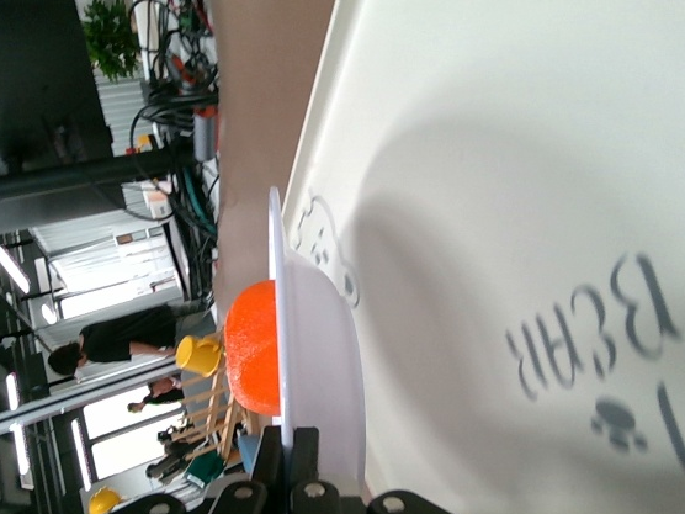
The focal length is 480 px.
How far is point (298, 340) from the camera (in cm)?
17.2
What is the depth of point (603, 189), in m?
0.147
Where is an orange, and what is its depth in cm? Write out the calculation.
Location: (250, 326)
Edge pixels: (248, 287), (254, 410)
Span in the image = sqrt((254 - 248)^2 + (410 - 287)^2) = 123 px
Real span: about 5.8 cm
Depth = focal length * real span / span in the image = 480 * 5.8 / 123 = 22.6 cm
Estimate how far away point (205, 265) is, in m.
1.027
